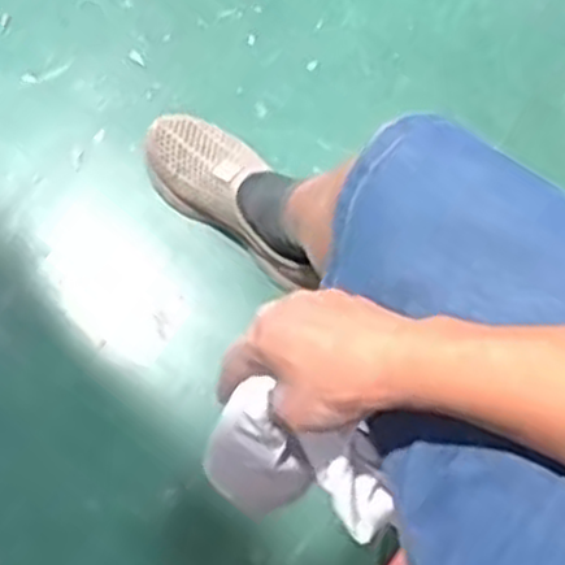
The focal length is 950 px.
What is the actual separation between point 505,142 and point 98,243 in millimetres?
483

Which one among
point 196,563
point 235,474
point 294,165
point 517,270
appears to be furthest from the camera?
point 294,165

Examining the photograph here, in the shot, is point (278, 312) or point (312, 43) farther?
point (312, 43)

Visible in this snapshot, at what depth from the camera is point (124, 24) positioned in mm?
1089

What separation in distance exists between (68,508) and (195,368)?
18.7 cm

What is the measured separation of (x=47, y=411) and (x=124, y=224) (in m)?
0.214

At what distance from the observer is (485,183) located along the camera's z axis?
554 millimetres

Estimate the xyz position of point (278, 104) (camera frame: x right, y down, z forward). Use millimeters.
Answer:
(-4, -204, 1086)

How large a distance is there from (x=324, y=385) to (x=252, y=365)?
6.3cm

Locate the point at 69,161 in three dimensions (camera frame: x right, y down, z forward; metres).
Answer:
(-0.236, -0.133, 1.036)

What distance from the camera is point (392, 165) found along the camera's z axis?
57.5 centimetres

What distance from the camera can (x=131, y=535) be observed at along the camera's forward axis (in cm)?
95.4

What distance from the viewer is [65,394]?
0.992m

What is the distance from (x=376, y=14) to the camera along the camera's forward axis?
1.108 m

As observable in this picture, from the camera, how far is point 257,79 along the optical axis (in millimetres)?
1087

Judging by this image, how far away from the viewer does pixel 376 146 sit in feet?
1.938

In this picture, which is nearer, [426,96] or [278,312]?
[278,312]

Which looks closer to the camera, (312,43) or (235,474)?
(235,474)

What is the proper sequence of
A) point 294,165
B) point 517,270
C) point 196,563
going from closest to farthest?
1. point 517,270
2. point 196,563
3. point 294,165

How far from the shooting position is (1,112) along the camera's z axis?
1050mm

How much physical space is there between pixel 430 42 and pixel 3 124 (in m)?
0.497

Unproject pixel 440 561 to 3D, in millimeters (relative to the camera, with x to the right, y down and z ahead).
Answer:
(77, 137, 496)

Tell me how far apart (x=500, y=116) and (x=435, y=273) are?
2.064ft
